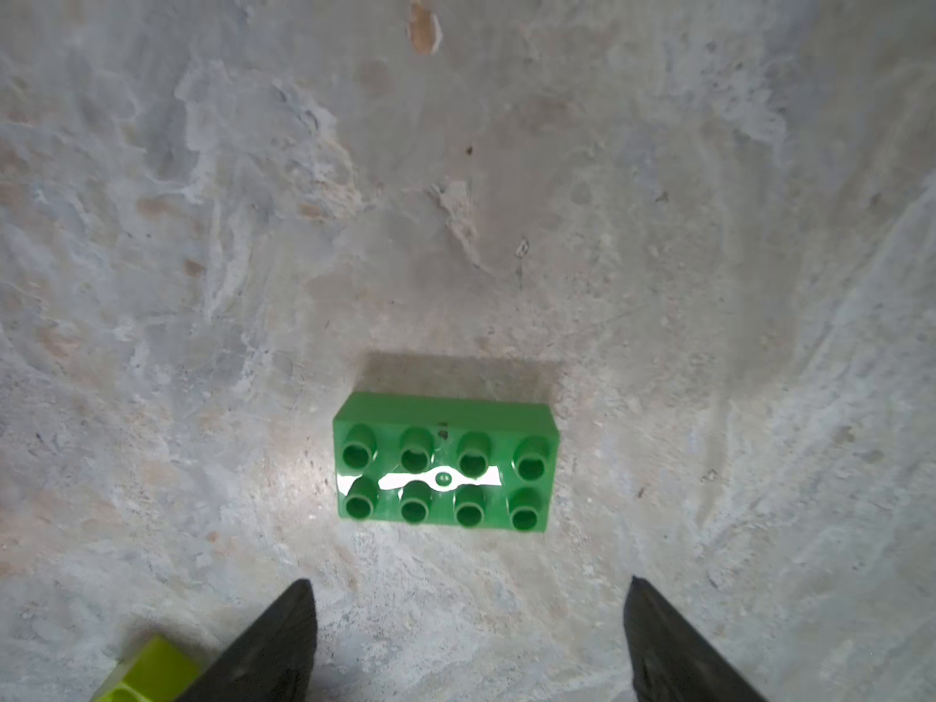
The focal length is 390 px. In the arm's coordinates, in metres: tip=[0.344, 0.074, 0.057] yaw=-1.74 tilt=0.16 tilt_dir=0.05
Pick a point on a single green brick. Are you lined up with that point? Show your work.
Single green brick: pixel (445, 463)
Where the gripper would land: (469, 527)
Error right in the picture ≈ -0.007 m
Error up in the picture ≈ 0.019 m
Picture right, in the arm's axes = (cos(yaw), sin(yaw)) = (cos(-1.74), sin(-1.74)) = (-0.168, -0.986)
Picture up, in the arm's axes = (-sin(yaw), cos(yaw)) = (0.986, -0.168)
Move = error right × picture right + error up × picture up = -0.007 × (-0.168, -0.986) + 0.019 × (0.986, -0.168) = (0.020, 0.004) m
Target = tip + move = (0.344, 0.074) + (0.020, 0.004) = (0.364, 0.078) m
Length of the move = √(0.020² + 0.004²) = 0.02040 m
Lined up (within 0.02 m)? 0.02040 ≥ 0.02, so no
